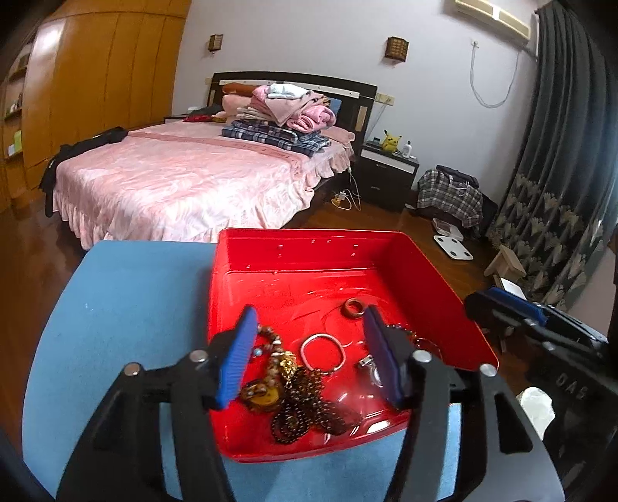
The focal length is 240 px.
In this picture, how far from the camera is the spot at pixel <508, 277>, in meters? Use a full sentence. The spot at pixel <508, 277> sits 1.109 meters from the camera.
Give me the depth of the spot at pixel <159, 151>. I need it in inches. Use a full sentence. From the lens, the spot at pixel <159, 151> is about 33.9 inches away.
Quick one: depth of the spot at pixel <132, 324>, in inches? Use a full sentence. Measured from the camera, the spot at pixel <132, 324> is 7.7 inches away.
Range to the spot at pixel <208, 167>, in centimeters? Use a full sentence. Seen from the camera, the spot at pixel <208, 167> lies at a depth of 75.1 centimeters.
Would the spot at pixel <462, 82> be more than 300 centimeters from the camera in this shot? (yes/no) No.
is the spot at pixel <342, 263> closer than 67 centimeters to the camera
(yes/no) Yes.
